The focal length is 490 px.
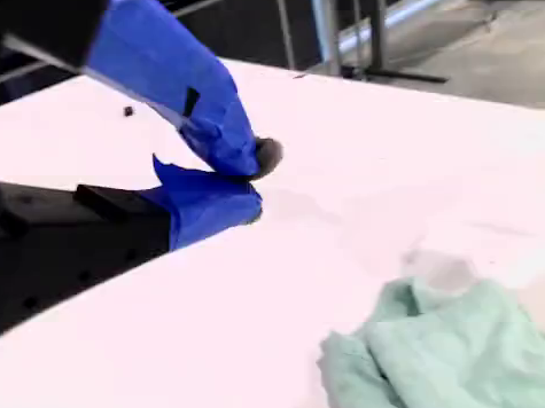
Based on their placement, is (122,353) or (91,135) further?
(91,135)

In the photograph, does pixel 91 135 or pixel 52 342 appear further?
pixel 91 135

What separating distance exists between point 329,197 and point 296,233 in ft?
0.156

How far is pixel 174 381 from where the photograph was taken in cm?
30.4

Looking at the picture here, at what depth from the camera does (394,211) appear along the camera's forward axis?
1.188 ft

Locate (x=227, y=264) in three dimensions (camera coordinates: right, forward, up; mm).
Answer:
(-33, 372, -50)

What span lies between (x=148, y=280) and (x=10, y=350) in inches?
4.14

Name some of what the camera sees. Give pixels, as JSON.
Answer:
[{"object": "shirt", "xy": [487, 384]}]

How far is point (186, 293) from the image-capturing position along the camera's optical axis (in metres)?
0.360

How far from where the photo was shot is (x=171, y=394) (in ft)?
0.974

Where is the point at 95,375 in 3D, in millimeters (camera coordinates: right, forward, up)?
(-112, 329, -120)

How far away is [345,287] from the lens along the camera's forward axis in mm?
319

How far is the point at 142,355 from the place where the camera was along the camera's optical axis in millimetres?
328

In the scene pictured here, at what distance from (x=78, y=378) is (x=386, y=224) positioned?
0.233 meters

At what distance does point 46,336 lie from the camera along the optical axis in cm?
37.3

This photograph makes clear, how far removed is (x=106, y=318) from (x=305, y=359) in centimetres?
16.1

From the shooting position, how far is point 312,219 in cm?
38.3

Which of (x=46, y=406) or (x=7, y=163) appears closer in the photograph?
(x=46, y=406)
